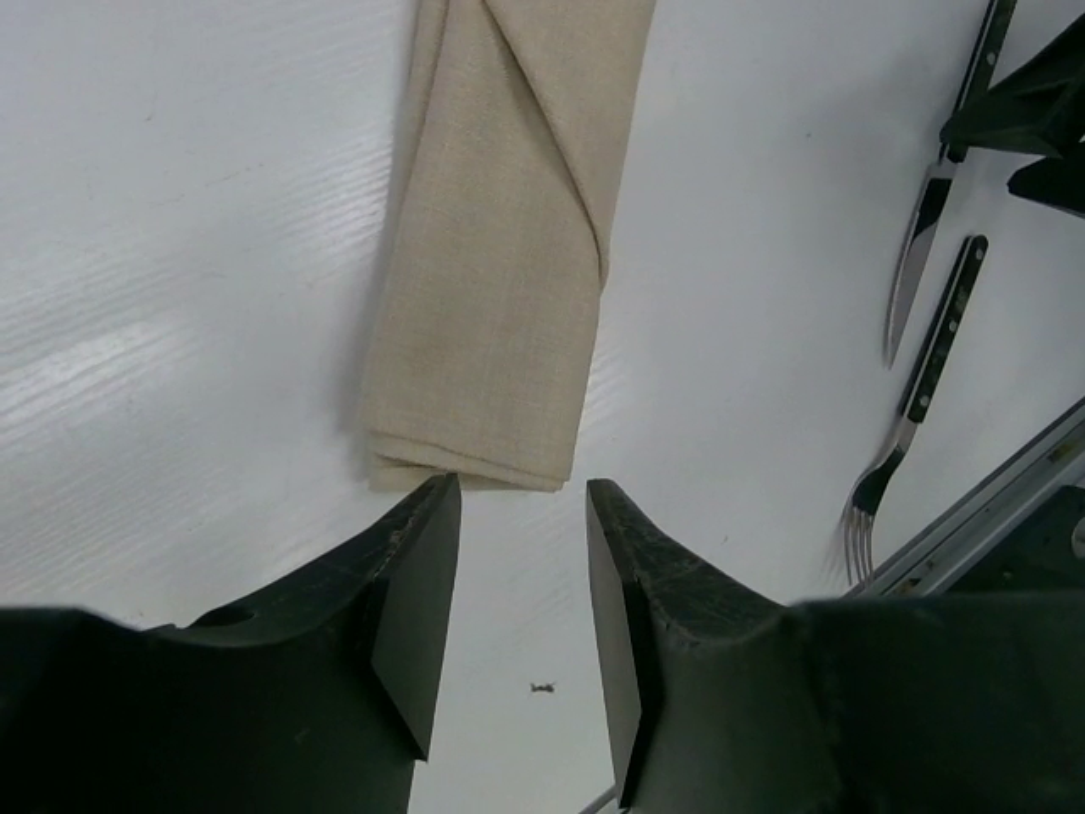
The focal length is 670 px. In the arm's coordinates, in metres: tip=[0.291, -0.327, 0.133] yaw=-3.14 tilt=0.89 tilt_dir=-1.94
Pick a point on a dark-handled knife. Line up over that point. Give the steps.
Dark-handled knife: pixel (928, 211)
Going straight down, the gripper lands at: (421, 441)
Error right in the image ≈ 0.287 m
Error up in the image ≈ 0.109 m
Image right, in the arm's axes = (cos(yaw), sin(yaw)) = (cos(-3.14), sin(-3.14)) = (-1.000, -0.002)
Image up, in the arm's axes = (-sin(yaw), cos(yaw)) = (0.002, -1.000)
Move = error right × image right + error up × image up = 0.287 × (-1.000, -0.002) + 0.109 × (0.002, -1.000) = (-0.287, -0.110) m
Goal = tip + move = (0.291, -0.327) + (-0.287, -0.110) = (0.004, -0.437) m
Distance to move = √((-0.287)² + (-0.110)²) = 0.307 m
Already lined up (within 0.02 m)? 0.307 ≥ 0.02, so no
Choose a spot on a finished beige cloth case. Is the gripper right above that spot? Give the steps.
Finished beige cloth case: pixel (521, 89)
Going straight down, the gripper lands at: (421, 441)
Error right in the image ≈ 0.040 m
Error up in the image ≈ 0.128 m
Image right, in the arm's axes = (cos(yaw), sin(yaw)) = (cos(-3.14), sin(-3.14)) = (-1.000, -0.002)
Image up, in the arm's axes = (-sin(yaw), cos(yaw)) = (0.002, -1.000)
Move = error right × image right + error up × image up = 0.040 × (-1.000, -0.002) + 0.128 × (0.002, -1.000) = (-0.040, -0.128) m
Goal = tip + move = (0.291, -0.327) + (-0.040, -0.128) = (0.251, -0.455) m
Distance to move = √((-0.040)² + (-0.128)²) = 0.134 m
Lined up (within 0.02 m)? 0.134 ≥ 0.02, so no
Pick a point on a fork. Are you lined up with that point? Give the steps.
Fork: pixel (856, 524)
Going straight down, the gripper lands at: (421, 441)
Error right in the image ≈ 0.251 m
Error up in the image ≈ -0.064 m
Image right, in the arm's axes = (cos(yaw), sin(yaw)) = (cos(-3.14), sin(-3.14)) = (-1.000, -0.002)
Image up, in the arm's axes = (-sin(yaw), cos(yaw)) = (0.002, -1.000)
Move = error right × image right + error up × image up = 0.251 × (-1.000, -0.002) + (-0.064) × (0.002, -1.000) = (-0.251, 0.063) m
Goal = tip + move = (0.291, -0.327) + (-0.251, 0.063) = (0.040, -0.264) m
Distance to move = √((-0.251)² + 0.063²) = 0.259 m
Lined up (within 0.02 m)? 0.259 ≥ 0.02, so no
